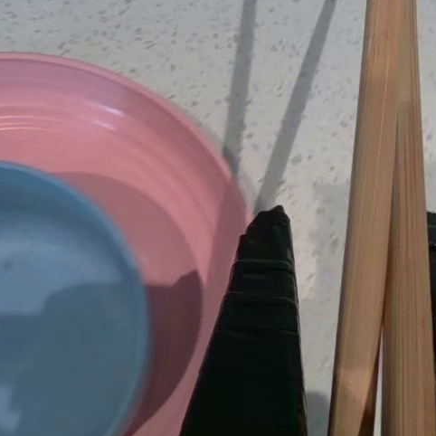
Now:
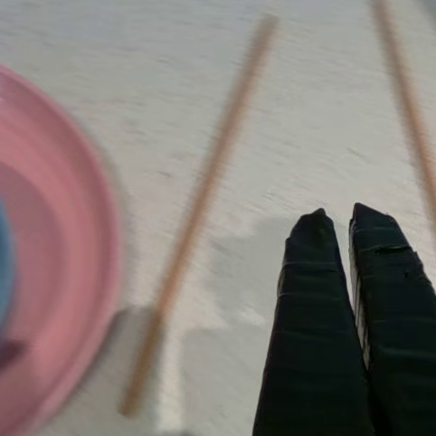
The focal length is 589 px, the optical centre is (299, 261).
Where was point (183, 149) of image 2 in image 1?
[306, 153]
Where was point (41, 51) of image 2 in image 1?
[151, 55]
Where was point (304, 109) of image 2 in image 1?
out of view
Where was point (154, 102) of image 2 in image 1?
[272, 101]
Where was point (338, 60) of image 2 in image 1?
out of view
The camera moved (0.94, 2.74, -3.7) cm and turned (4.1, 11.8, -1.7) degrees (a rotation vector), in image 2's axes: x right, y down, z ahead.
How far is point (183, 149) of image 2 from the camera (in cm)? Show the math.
Same point in image 1: (306, 153)
Lens distortion: small
Without the rotation = (306, 153) rotated by (-4.1, -11.8, 1.7) degrees = (186, 193)
Disparity in y = 193 − 149 = 44 px
Pixels from centre = 193 − 261 = -68 px
Depth = (focal length × move down − pixels from centre × move ahead) / disparity = (589 × 2.74 − (-68) × (-3.7)) / 44 = (1613.86 − 251.6) / 44 = 1362.26 / 44 = 31.0 cm
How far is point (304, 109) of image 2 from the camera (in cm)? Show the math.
Same point in image 1: out of view, so can't triangulate
Estimated depth ≈ 33.7 cm
